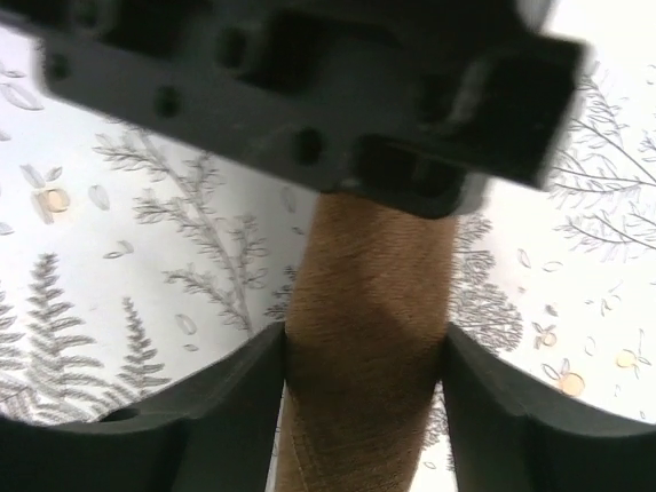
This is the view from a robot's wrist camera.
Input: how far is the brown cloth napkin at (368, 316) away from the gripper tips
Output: 0.022 m.
